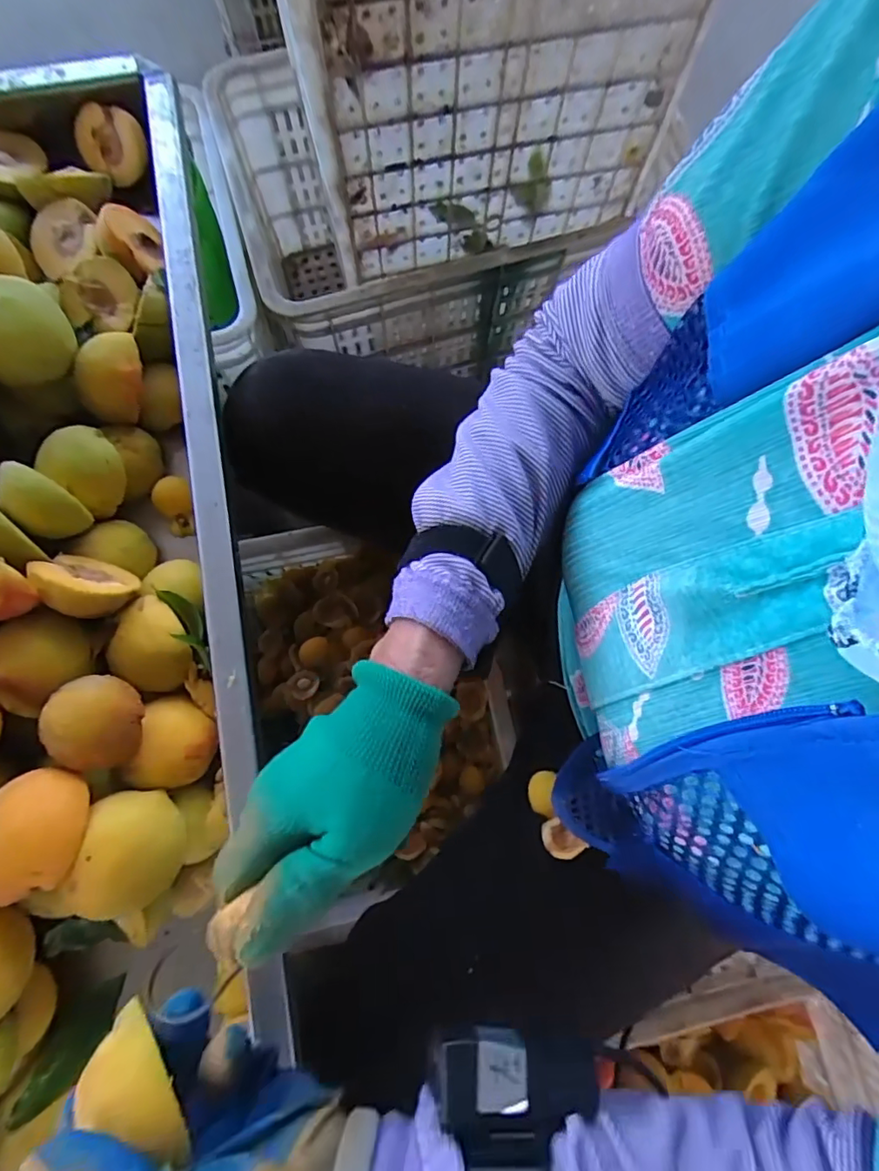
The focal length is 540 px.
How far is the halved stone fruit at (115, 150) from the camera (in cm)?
42.5
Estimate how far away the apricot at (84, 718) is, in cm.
31.0
